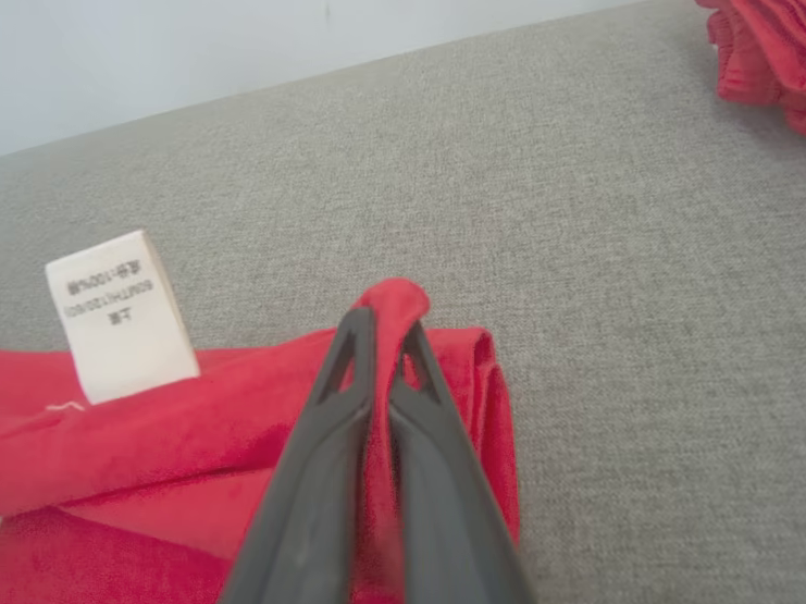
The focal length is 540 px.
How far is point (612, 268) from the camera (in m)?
0.156
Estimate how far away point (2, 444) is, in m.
0.134
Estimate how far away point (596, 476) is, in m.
0.119
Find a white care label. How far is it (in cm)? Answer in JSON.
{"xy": [110, 287], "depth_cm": 11.3}
